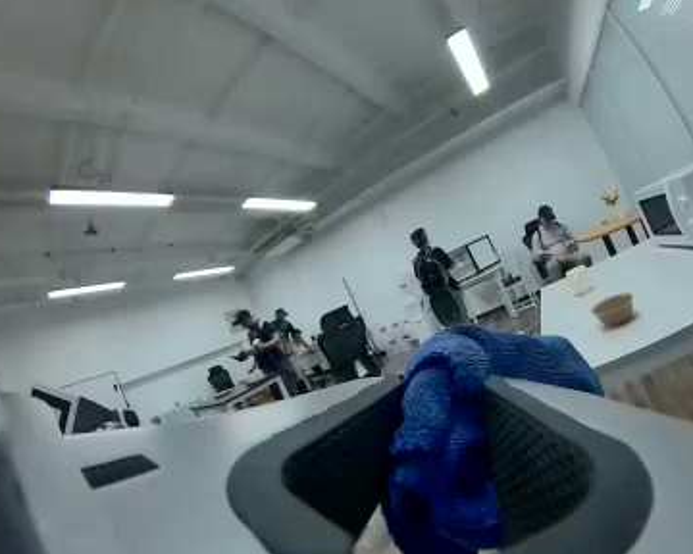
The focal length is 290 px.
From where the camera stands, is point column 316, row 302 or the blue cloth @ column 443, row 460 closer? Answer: blue cloth @ column 443, row 460
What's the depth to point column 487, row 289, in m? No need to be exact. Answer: 4.0
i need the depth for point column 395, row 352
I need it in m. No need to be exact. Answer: 5.2
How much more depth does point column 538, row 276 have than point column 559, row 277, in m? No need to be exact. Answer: 0.9
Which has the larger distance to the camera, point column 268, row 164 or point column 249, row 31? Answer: point column 268, row 164
